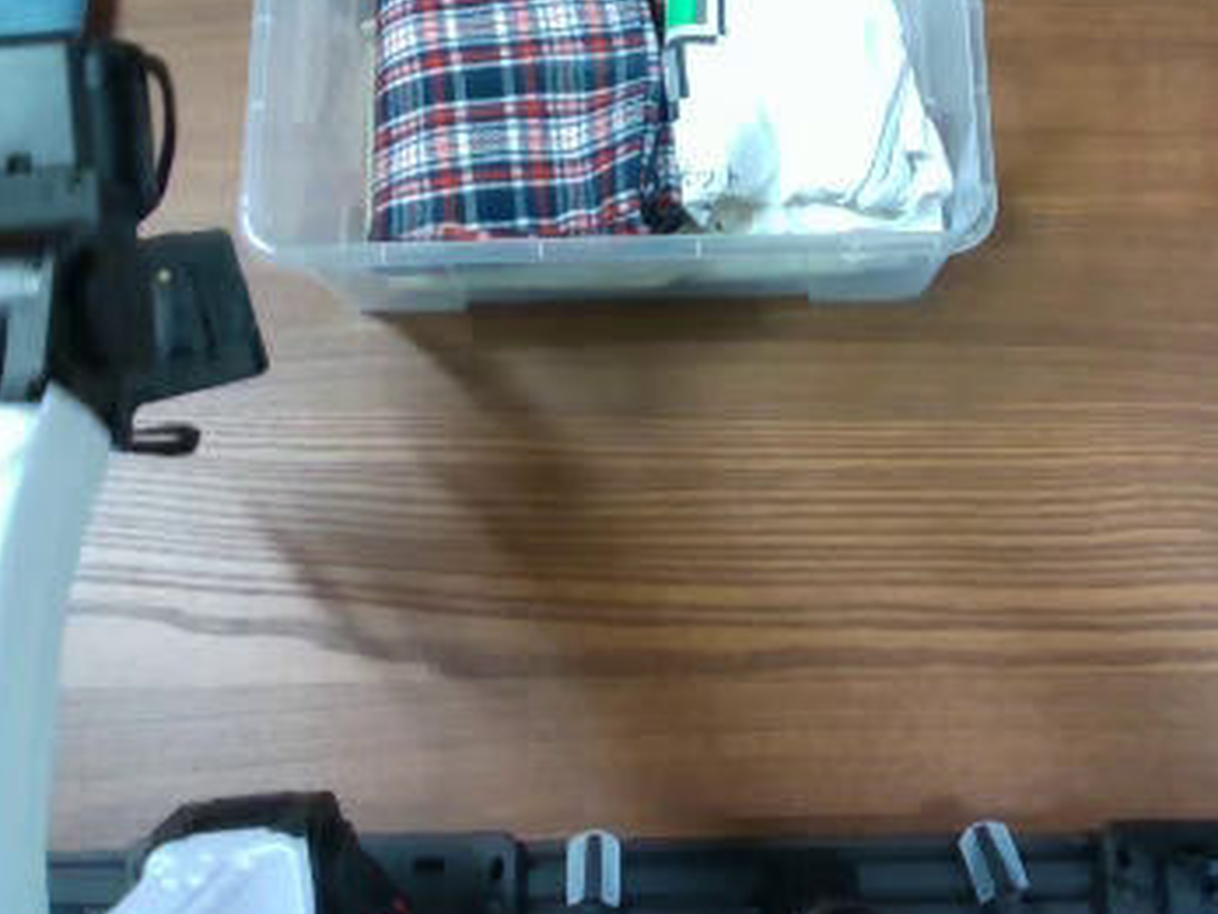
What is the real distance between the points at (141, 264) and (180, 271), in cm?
14.4
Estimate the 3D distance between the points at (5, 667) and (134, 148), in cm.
20.3
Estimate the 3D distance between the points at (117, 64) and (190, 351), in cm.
14.5
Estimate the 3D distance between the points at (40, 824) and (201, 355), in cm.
25.5
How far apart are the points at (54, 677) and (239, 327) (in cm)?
25.0
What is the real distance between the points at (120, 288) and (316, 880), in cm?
30.9
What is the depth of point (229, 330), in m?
0.688
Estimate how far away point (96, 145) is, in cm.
55.1
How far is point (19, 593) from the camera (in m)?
0.443
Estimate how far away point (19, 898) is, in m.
0.419
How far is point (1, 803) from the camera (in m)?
0.420
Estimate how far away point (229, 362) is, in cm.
68.7
